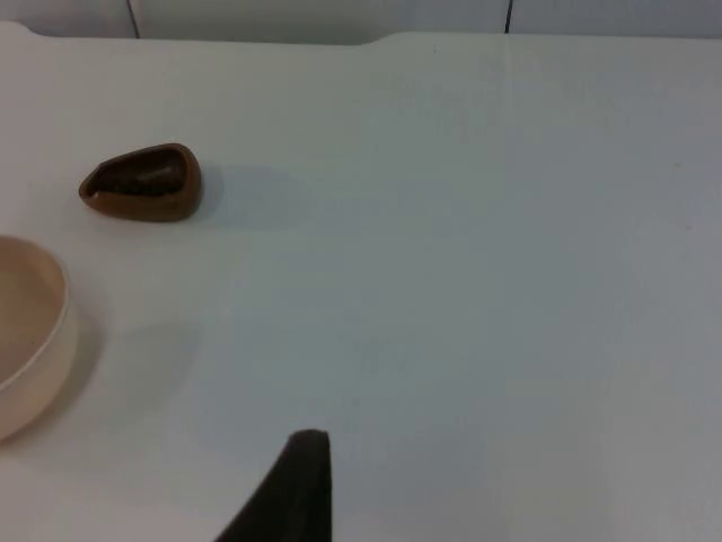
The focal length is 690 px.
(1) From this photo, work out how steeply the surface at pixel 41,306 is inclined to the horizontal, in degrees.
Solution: 71
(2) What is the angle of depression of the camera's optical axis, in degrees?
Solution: 48
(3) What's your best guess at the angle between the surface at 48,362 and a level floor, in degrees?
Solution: 84
